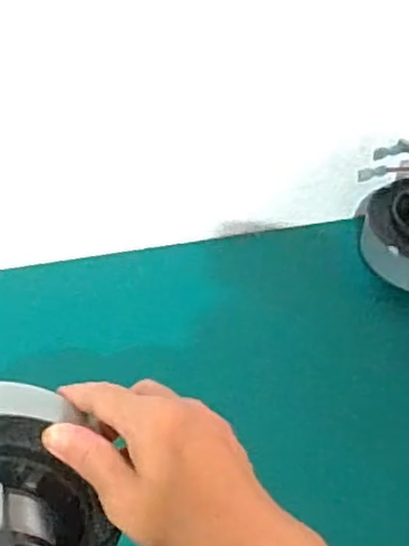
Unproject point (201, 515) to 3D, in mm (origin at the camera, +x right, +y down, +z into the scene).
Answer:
(-1, 103, 303)

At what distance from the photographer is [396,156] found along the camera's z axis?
27.36 inches

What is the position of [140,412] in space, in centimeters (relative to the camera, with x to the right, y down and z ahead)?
(-3.0, 6.5, 34.1)

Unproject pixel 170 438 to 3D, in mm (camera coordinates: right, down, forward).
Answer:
(-15, 73, 322)

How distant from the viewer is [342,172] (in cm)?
69.4

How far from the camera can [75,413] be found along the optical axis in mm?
381

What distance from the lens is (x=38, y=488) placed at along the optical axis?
352 millimetres

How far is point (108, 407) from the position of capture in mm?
353

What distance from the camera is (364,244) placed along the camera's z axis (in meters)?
0.659

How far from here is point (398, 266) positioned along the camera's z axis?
632mm

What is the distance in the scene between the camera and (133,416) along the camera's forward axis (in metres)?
0.341

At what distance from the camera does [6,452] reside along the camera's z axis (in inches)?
13.80
